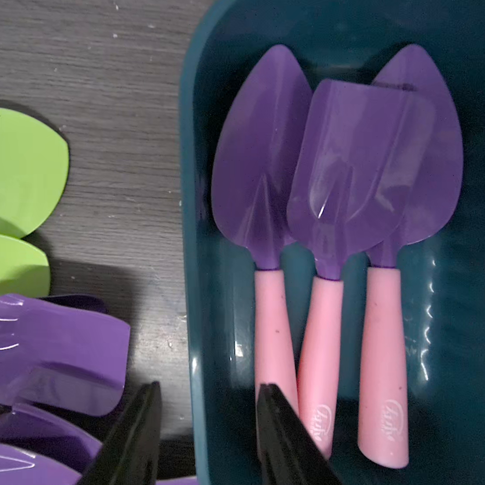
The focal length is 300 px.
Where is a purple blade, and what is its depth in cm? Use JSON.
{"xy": [261, 138], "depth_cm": 14.5}
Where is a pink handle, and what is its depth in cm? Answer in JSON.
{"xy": [384, 421], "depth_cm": 15.3}
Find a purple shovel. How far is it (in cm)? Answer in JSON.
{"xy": [410, 72], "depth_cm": 14.6}
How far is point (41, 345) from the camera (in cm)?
17.2
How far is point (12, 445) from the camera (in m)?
0.182
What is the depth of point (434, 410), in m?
0.182
